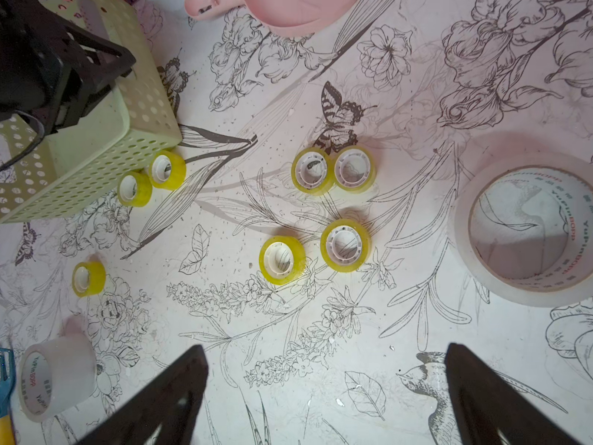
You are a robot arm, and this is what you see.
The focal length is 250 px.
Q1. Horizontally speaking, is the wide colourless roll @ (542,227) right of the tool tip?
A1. yes

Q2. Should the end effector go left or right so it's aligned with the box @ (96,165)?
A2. left

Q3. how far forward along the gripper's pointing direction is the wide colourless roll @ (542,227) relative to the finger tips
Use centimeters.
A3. 12.0

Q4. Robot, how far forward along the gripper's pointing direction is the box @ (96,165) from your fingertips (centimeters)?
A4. 23.4

